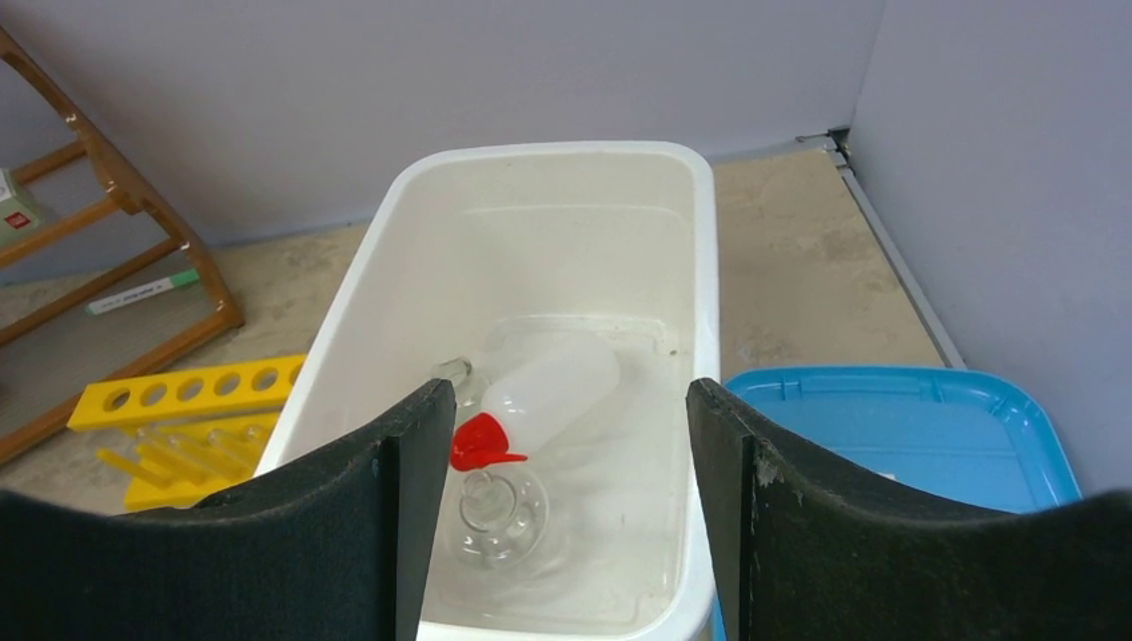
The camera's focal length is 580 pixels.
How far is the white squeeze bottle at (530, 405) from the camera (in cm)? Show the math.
True size ≈ 5.7 cm
Edges: (506, 374), (554, 436)
Size in the image = √((554 - 506)² + (436 - 374)²) = 78 px
Depth = focal length × true size / size in the image = 580 × 5.7 / 78 = 42.4 cm
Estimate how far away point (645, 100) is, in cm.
62.0
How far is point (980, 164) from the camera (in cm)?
45.8
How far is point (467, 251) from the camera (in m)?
0.48
